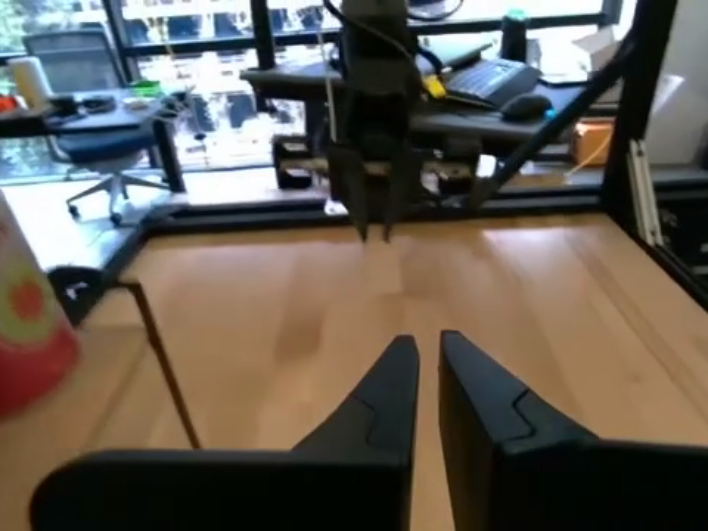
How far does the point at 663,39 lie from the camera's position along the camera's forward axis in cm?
60.6

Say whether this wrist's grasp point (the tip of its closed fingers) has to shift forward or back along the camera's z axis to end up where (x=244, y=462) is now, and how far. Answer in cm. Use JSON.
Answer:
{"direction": "back", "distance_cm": 7.4}

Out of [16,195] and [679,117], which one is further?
[16,195]

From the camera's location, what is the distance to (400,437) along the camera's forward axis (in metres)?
0.060

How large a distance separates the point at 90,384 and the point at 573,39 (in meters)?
3.873

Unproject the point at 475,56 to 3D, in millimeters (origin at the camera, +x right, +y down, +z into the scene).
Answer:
(345, -591, 1345)

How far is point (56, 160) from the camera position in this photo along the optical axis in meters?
3.065

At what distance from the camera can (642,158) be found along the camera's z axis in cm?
66.6

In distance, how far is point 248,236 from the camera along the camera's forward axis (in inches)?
28.99

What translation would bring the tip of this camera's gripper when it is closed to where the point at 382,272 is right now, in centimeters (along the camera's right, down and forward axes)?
(2.5, -1.1, 51.7)

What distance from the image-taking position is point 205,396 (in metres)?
0.455

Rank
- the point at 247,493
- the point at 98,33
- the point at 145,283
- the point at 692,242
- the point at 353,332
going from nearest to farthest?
the point at 247,493 → the point at 353,332 → the point at 145,283 → the point at 692,242 → the point at 98,33

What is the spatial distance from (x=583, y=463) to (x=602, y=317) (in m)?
0.540

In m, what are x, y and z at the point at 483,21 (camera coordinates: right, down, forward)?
(0.881, -1.665, 3.232)

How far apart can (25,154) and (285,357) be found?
3812mm

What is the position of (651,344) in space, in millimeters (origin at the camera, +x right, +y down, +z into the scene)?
(301, 80, 472)

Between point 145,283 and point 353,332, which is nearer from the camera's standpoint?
point 353,332

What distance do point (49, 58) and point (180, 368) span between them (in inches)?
138.29

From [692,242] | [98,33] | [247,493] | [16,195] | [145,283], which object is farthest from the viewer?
[16,195]

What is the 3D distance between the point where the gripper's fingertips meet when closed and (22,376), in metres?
0.226

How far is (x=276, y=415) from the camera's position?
1.406ft

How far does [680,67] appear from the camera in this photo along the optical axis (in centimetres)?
305.5

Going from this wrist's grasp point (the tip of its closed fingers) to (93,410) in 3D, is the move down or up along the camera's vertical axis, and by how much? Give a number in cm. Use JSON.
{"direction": "down", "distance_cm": 5.5}

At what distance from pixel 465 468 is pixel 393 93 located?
1.139 ft

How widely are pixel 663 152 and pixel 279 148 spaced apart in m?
3.639

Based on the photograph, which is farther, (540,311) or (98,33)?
(98,33)

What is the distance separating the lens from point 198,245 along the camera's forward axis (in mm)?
723
